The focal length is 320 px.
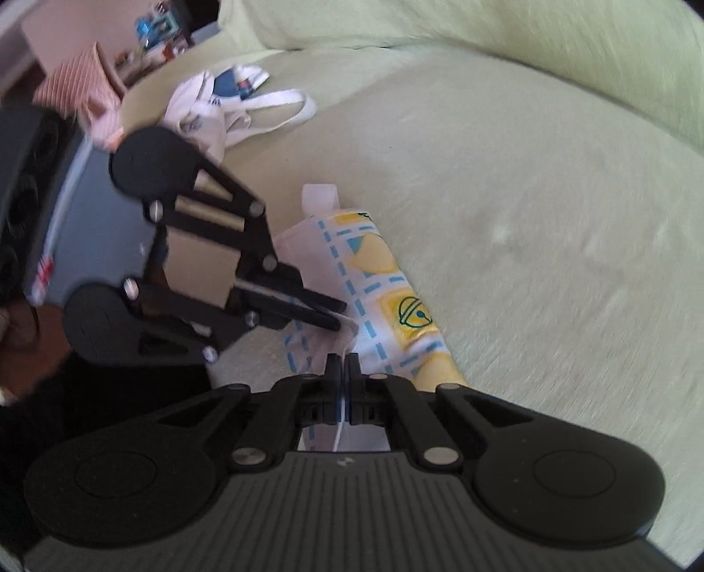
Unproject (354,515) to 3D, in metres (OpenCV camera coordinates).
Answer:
(0.002, 0.036, 0.042)

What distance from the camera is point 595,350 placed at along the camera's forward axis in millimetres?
145

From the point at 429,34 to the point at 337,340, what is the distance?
59.6cm

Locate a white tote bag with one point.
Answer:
(220, 109)

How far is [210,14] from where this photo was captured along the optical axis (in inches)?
68.60

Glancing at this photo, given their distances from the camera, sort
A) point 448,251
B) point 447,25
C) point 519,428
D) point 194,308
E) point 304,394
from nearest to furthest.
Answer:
point 519,428 < point 304,394 < point 194,308 < point 448,251 < point 447,25

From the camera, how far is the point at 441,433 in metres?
0.065

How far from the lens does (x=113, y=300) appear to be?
124 mm

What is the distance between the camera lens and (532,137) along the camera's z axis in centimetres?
26.3

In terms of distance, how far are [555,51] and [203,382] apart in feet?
1.916

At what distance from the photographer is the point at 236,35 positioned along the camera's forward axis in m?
0.931

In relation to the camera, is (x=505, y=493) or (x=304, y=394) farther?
(x=304, y=394)

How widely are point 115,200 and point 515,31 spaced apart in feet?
1.783

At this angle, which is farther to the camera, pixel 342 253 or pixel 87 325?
pixel 342 253

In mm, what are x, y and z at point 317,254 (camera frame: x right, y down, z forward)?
(-19, -19, 234)

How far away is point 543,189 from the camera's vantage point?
0.220m

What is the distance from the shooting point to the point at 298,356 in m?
0.205

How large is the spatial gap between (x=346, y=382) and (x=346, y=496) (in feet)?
0.205
